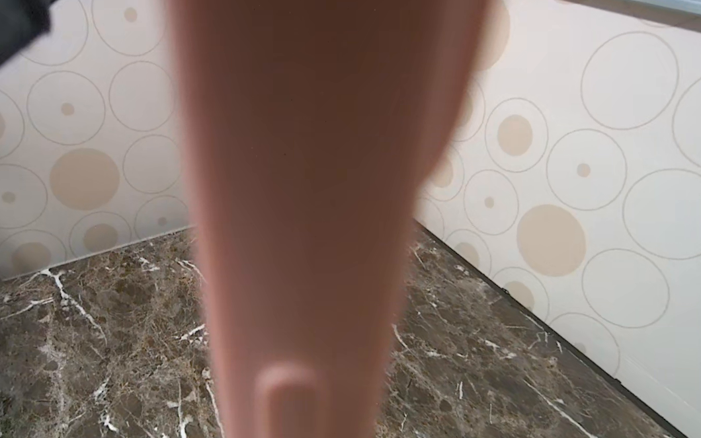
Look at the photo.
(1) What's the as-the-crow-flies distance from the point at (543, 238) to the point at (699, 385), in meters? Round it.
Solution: 0.25 m
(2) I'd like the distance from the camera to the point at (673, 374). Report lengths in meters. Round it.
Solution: 0.62 m
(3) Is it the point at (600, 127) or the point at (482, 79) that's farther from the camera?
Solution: the point at (482, 79)
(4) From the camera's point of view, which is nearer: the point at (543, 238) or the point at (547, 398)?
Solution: the point at (547, 398)
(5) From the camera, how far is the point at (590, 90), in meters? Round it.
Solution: 0.63 m
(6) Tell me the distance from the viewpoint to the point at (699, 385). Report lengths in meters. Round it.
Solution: 0.60 m
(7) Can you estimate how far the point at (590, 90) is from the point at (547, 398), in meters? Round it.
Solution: 0.38 m
